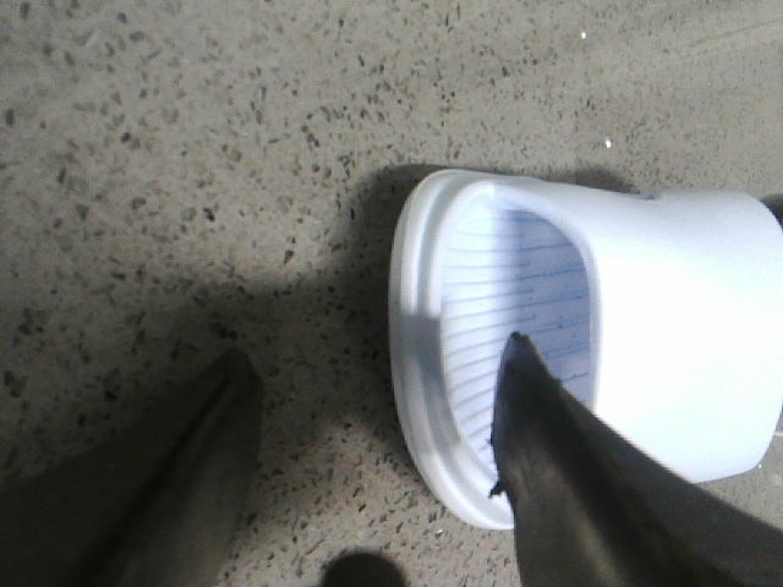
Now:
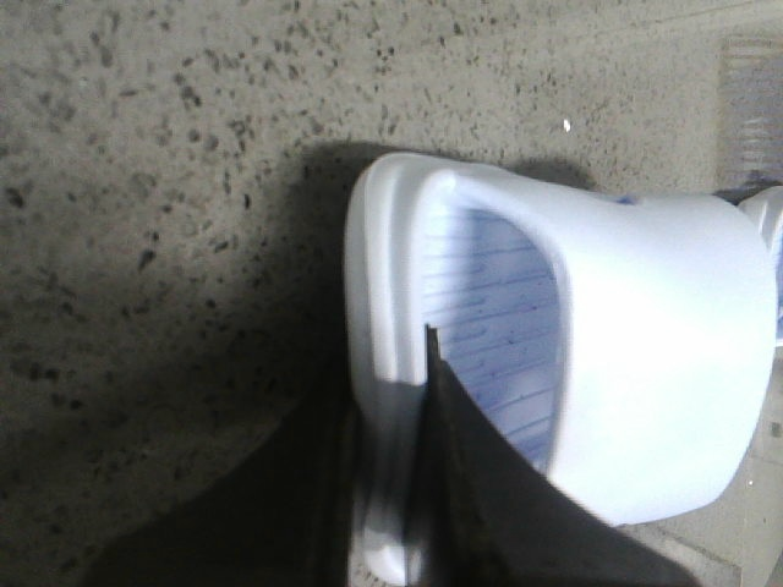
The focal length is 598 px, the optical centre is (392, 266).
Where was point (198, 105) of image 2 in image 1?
[317, 146]
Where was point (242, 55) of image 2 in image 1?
[345, 108]
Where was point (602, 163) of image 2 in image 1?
[644, 173]
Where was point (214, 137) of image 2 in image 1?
[329, 168]
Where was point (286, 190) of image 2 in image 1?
[379, 204]
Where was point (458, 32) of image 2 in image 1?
[505, 74]
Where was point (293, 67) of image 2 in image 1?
[380, 114]
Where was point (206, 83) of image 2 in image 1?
[322, 130]
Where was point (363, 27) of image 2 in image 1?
[431, 78]
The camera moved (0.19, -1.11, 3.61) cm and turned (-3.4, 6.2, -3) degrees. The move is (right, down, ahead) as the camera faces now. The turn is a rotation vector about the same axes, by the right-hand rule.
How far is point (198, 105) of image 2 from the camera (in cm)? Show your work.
In image 1: (317, 146)
Lens distortion: small
Corrected for the turn = (317, 146) rotated by (3.4, -6.2, 3) degrees = (256, 100)
Shift in x = 256 − 198 = 58 px
Pixels from centre = 256 − 392 = -136 px
Depth = (focal length × move right − pixels from centre × move ahead) / shift = (598 × 0.19 − (-136) × 3.61) / 58 = (113.62 − (-490.96)) / 58 = 604.58 / 58 = 10.4 cm
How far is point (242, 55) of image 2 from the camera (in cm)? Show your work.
In image 1: (345, 108)
Lens distortion: small
Corrected for the turn = (345, 108) rotated by (3.4, -6.2, 3) degrees = (287, 63)
Shift in x = 287 − 242 = 45 px
Pixels from centre = 287 − 392 = -105 px
Depth = (focal length × move right − pixels from centre × move ahead) / shift = (598 × 0.19 − (-105) × 3.61) / 45 = (113.62 − (-379.05)) / 45 = 492.67 / 45 = 10.9 cm
